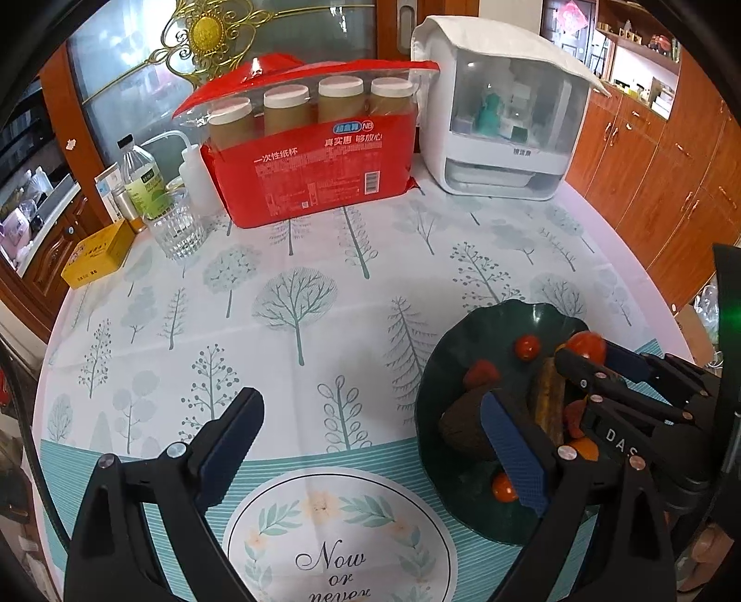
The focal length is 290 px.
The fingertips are 5 inches off the work surface.
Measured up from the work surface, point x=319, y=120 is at 6 inches.
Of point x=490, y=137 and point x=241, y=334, point x=490, y=137 is higher.
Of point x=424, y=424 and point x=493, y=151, point x=493, y=151 is higher.
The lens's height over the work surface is 10 inches.
